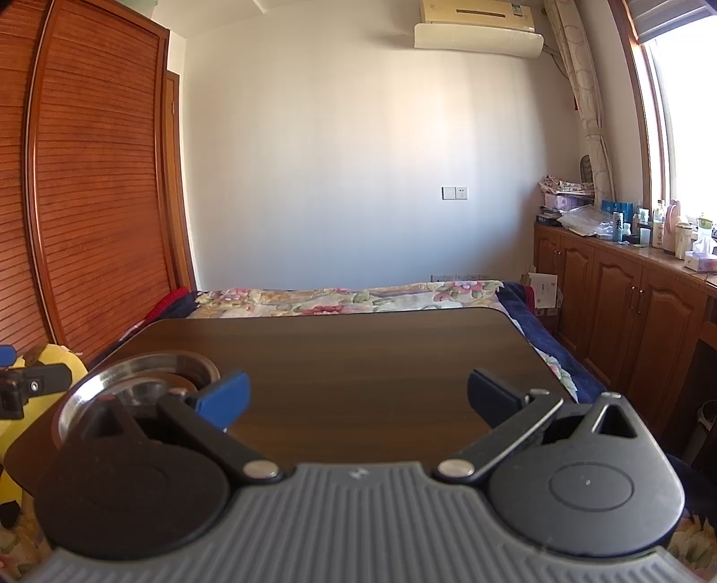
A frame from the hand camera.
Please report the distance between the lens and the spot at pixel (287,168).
2.00 metres
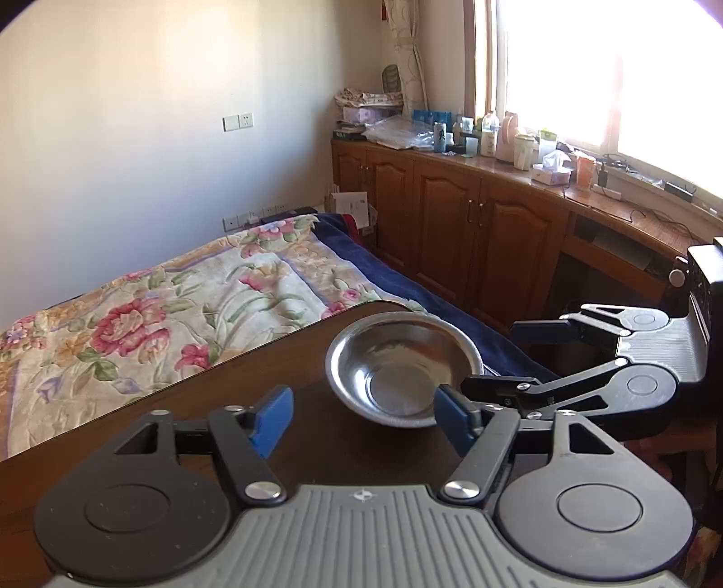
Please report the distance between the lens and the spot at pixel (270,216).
1.88 metres
